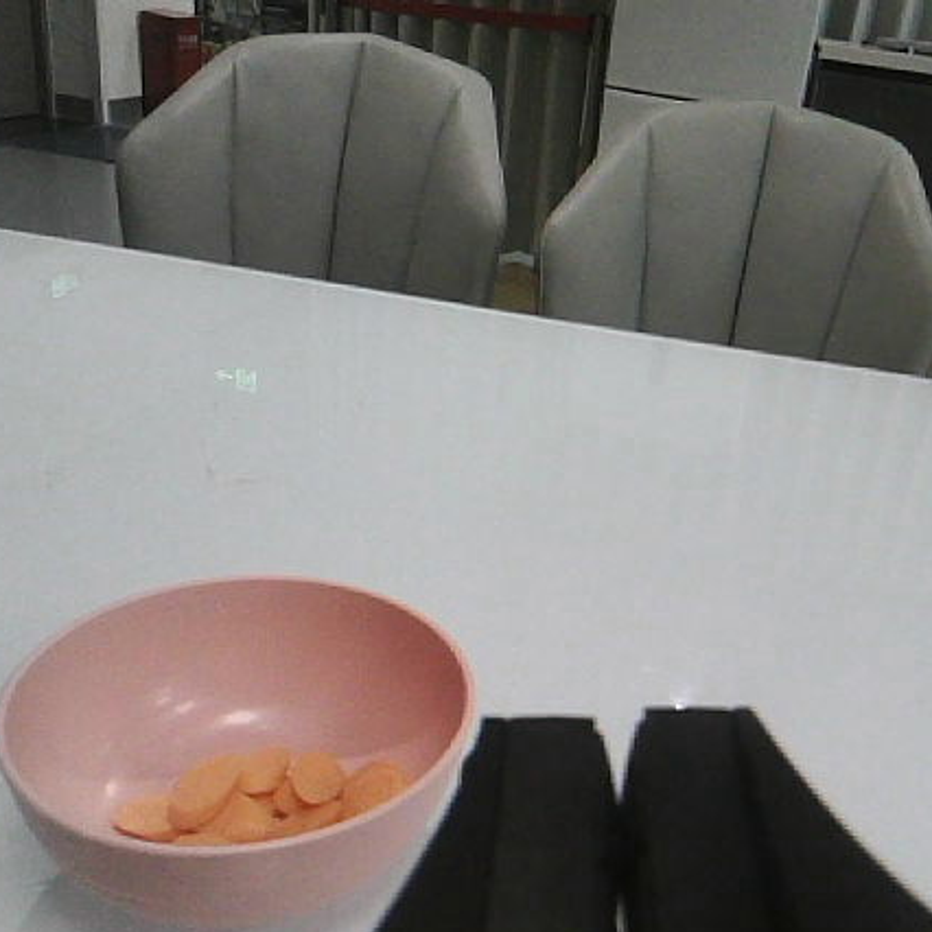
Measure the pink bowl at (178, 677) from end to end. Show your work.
Actual size ≈ 12.8 cm
Edge pixels: (20, 809), (470, 687)
Size in pixels = sqrt((470 - 20)^2 + (809 - 687)^2) = 466 px
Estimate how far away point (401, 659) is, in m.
0.375
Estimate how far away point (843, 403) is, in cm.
80.9
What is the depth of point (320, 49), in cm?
133.7
